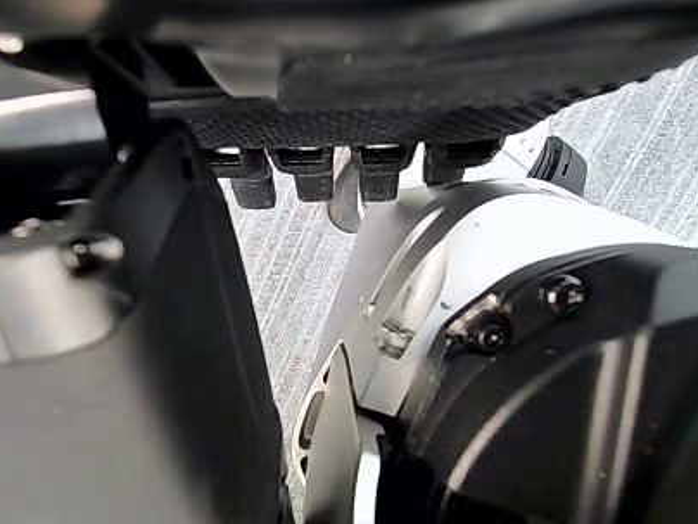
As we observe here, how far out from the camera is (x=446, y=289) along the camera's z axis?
0.116 metres

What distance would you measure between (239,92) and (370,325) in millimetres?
73

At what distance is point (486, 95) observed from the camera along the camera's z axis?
0.063 metres

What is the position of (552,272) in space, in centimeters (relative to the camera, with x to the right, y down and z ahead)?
(3.4, 0.2, 8.7)

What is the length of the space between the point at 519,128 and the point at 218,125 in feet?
0.164

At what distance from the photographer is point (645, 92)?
0.606 m

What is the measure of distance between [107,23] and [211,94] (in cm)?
2.1

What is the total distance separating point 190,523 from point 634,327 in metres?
0.065

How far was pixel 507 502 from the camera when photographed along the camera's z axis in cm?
7.2

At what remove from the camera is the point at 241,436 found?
2.29 inches

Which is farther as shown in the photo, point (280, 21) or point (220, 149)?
point (220, 149)

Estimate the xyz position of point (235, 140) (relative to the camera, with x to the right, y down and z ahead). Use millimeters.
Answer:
(-18, -19, 85)

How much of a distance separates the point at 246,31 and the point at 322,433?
0.084 metres

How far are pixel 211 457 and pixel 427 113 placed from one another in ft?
0.182

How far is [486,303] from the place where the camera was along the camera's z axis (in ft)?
0.289

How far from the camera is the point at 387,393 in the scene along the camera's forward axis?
10.7 centimetres

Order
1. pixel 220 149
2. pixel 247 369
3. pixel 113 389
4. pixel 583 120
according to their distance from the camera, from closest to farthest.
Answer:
pixel 113 389
pixel 247 369
pixel 220 149
pixel 583 120

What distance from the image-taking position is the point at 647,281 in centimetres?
8.1

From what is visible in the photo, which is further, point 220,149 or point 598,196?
point 598,196

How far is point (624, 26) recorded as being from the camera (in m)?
0.052

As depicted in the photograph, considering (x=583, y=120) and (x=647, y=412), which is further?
(x=583, y=120)

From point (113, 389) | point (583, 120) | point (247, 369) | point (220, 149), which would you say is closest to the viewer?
point (113, 389)

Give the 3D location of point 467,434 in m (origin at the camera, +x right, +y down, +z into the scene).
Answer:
(0.018, 0.026, 0.077)
